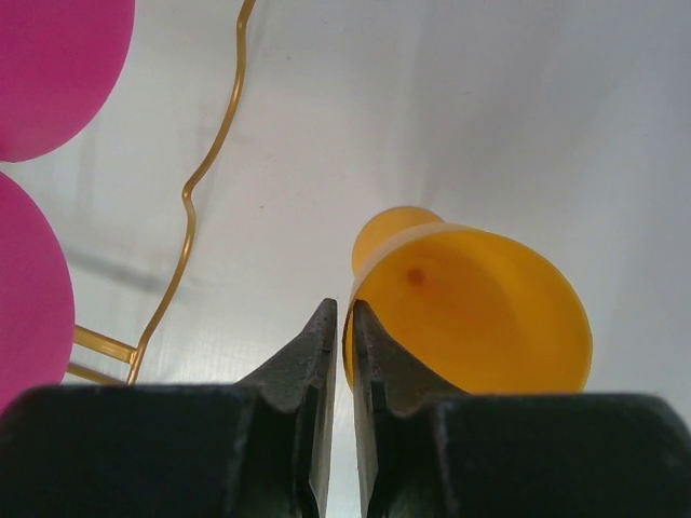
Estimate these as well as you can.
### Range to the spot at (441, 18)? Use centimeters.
~27.5 centimeters

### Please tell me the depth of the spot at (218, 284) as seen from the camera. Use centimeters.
~30.7 centimeters

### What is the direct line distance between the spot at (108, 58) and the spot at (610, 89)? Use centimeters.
~30.6 centimeters

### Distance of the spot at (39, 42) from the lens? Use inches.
~3.4 inches

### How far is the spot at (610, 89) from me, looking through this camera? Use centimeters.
~28.3 centimeters

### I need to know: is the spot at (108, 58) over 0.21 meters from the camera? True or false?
False

